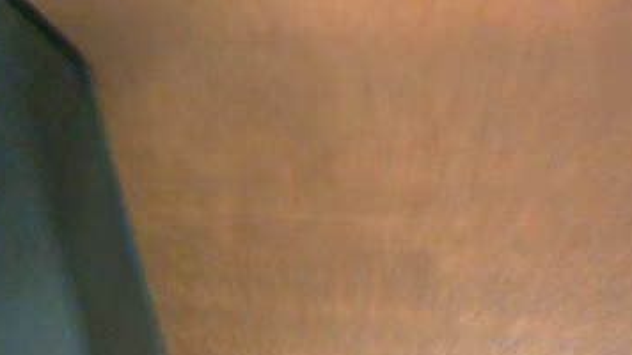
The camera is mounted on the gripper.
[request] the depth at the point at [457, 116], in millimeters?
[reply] 266 mm.
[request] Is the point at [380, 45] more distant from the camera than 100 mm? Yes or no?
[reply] Yes.
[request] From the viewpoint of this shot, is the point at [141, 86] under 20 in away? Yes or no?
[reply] Yes.
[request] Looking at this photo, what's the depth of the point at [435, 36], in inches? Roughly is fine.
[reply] 11 in.
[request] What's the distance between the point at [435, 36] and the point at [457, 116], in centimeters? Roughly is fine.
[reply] 4 cm.
